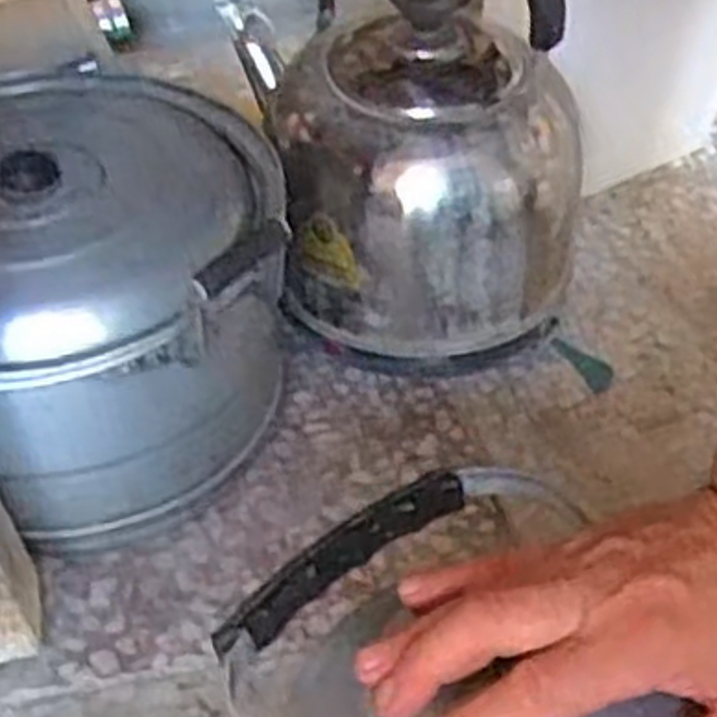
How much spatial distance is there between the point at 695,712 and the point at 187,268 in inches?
13.92

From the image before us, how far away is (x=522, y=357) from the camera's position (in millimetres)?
846

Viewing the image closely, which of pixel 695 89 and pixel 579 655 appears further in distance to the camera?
pixel 695 89

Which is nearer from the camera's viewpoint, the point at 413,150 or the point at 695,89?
the point at 413,150

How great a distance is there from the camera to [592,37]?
0.866 meters

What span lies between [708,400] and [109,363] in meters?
0.436

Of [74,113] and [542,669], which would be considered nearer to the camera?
[542,669]

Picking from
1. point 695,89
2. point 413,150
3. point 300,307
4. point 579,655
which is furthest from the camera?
point 695,89

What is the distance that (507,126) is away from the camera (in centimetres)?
74.8

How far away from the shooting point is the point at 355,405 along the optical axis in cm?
82.5

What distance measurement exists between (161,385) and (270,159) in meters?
0.167

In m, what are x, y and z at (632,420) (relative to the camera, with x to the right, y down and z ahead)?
(0.194, 0.044, 0.806)

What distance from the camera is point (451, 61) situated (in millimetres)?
773

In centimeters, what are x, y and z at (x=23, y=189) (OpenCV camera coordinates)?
(-18.5, -9.2, 66.7)

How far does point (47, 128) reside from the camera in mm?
727

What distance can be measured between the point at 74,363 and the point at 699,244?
1.868 feet

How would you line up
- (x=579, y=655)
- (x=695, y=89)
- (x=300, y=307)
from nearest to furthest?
(x=579, y=655) < (x=300, y=307) < (x=695, y=89)

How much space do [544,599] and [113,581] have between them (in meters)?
0.369

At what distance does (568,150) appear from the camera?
0.796 meters

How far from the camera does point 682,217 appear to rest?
985mm

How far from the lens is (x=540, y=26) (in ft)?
2.366

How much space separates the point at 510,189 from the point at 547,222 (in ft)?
0.129

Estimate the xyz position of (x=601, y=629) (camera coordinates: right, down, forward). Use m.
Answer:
(0.090, 0.100, 0.414)
